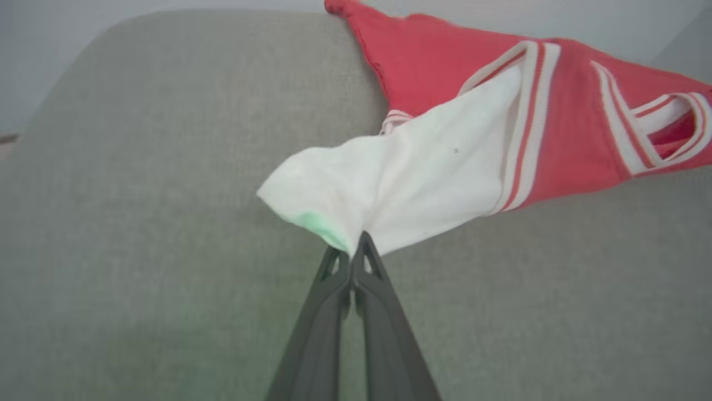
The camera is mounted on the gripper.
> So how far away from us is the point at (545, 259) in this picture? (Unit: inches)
6.8 in
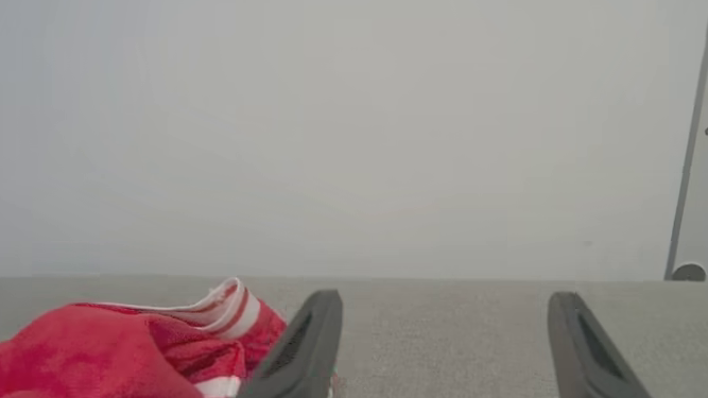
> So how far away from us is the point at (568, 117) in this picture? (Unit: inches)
21.6 in
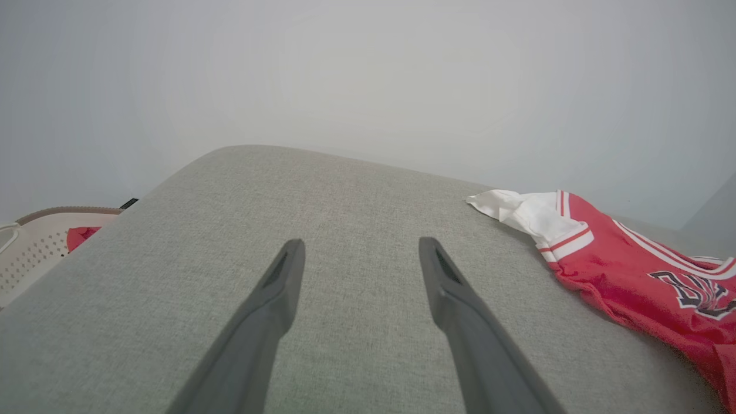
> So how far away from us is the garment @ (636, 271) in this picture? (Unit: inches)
10.4 in
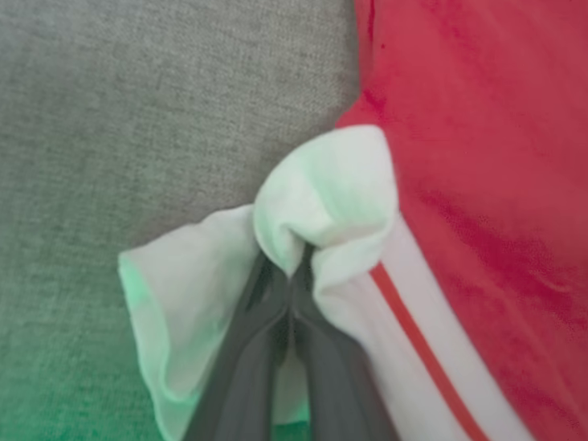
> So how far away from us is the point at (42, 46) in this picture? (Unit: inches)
3.4 in
